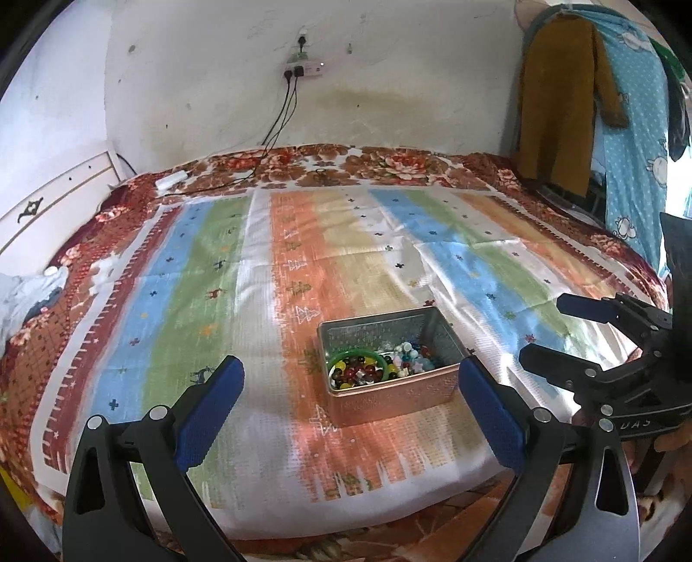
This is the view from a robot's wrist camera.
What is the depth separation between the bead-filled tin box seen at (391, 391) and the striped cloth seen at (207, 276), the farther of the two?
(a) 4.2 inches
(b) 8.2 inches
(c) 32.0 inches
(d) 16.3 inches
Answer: b
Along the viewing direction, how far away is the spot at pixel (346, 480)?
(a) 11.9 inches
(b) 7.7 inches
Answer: b
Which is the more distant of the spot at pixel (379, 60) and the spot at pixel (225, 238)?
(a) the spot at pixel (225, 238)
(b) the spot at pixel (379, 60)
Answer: b
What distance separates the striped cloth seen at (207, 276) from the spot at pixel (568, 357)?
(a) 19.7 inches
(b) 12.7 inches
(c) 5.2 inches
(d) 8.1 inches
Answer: a
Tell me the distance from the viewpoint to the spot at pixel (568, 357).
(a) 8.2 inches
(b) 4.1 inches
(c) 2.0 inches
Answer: b
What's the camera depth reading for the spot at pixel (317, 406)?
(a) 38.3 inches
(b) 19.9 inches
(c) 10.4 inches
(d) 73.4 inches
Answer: c
